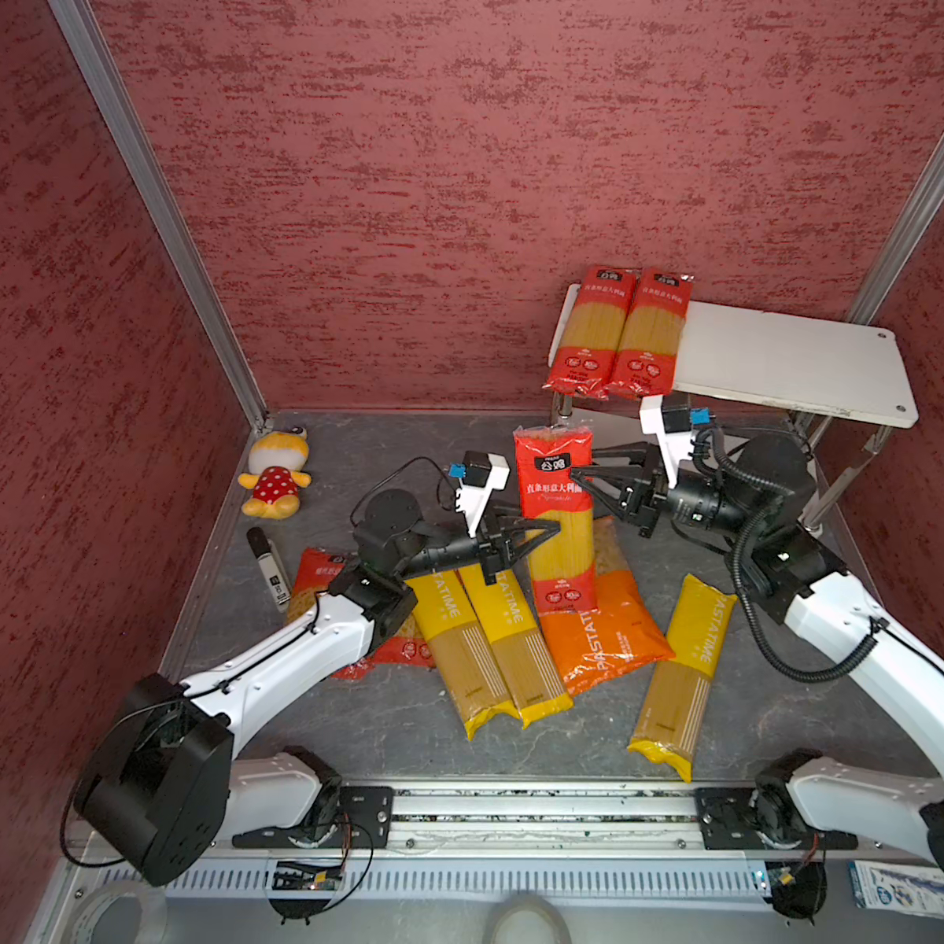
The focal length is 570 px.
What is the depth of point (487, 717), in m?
0.80
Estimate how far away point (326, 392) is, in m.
1.23
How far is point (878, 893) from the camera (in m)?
0.70
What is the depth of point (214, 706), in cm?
44.3
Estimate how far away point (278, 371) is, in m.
1.18
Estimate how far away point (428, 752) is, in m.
0.81
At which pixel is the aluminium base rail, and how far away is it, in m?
(474, 843), 0.742 m
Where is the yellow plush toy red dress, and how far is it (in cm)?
(276, 477), 104.4 cm
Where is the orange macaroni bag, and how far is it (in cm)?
(619, 634), 88.2 cm
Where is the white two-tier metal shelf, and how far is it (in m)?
(802, 368), 1.327 m
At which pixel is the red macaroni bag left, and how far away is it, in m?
(407, 647), 0.870 m
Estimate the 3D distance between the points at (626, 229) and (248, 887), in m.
1.08
